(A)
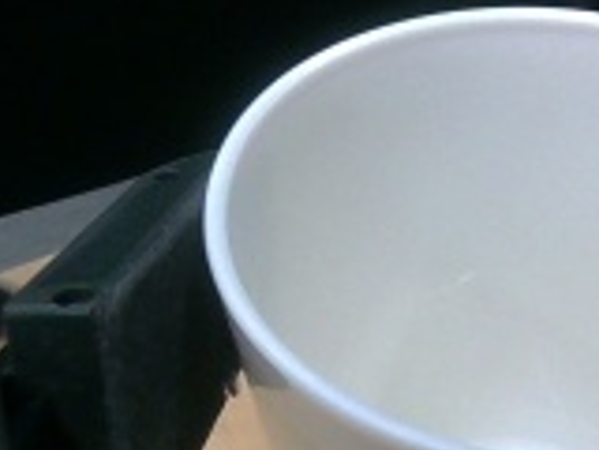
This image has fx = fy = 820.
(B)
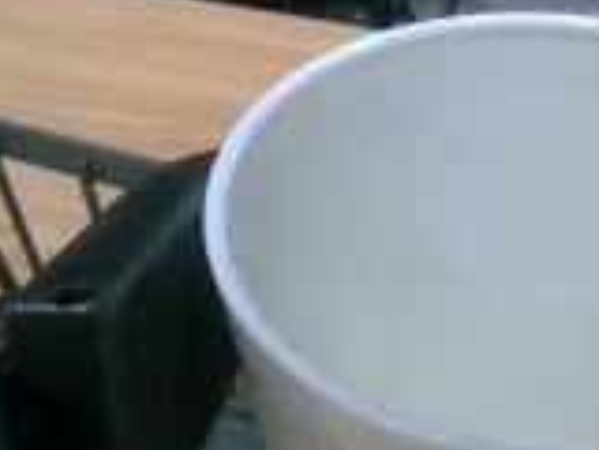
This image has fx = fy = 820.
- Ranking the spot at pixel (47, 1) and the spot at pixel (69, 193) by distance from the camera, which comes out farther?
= spot at pixel (47, 1)
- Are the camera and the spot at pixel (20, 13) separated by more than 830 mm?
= no
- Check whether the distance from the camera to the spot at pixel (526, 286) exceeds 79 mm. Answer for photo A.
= yes
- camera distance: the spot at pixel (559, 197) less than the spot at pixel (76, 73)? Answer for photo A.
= yes
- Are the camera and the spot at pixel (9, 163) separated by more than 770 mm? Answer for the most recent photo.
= no
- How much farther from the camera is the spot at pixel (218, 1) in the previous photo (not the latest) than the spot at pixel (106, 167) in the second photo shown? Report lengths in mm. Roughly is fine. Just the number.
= 744
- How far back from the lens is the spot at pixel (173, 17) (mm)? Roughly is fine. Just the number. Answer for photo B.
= 467
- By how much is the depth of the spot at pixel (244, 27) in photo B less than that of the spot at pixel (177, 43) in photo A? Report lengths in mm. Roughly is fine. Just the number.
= 474
